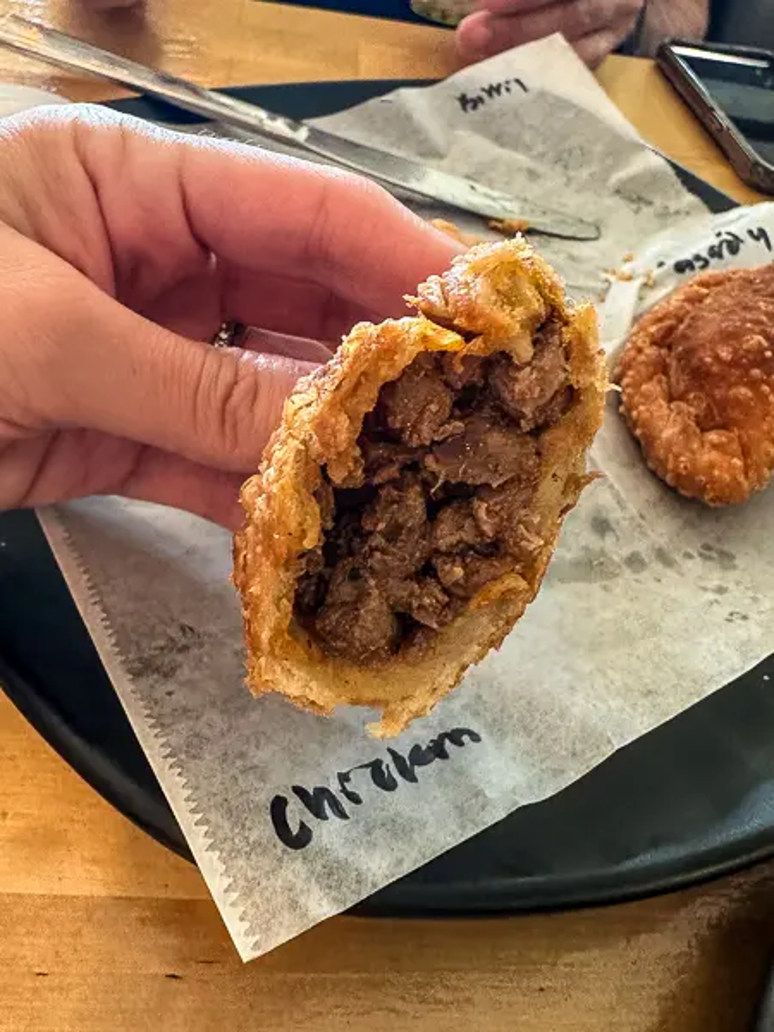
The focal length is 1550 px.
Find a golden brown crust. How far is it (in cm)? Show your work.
Location: (331, 441)
Edges: (289, 695), (530, 251)
Size in pixels = sqrt((530 - 289)^2 + (695 - 251)^2) = 505 px
Real size ≈ 7.8 cm
Distance = focal length * real size / size in pixels = 1550 * 7.8 / 505 = 23.9 cm
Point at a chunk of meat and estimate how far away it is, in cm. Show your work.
Location: (482, 453)
Edges: (425, 463), (535, 442)
Size in pixels = sqrt((535 - 425)^2 + (463 - 442)^2) = 112 px
Real size ≈ 1.8 cm
Distance = focal length * real size / size in pixels = 1550 * 1.8 / 112 = 24.9 cm
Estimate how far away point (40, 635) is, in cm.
28.4
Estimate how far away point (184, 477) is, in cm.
31.0
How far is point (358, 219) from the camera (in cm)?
29.5
